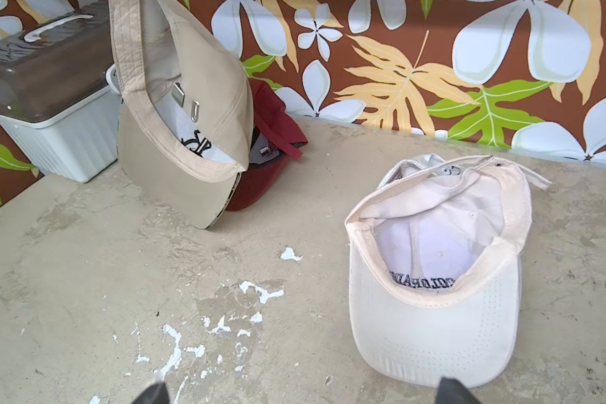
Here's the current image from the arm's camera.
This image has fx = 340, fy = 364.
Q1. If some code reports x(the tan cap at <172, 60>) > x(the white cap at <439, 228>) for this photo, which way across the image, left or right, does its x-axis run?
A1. left

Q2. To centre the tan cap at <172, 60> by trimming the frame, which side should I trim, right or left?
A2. right

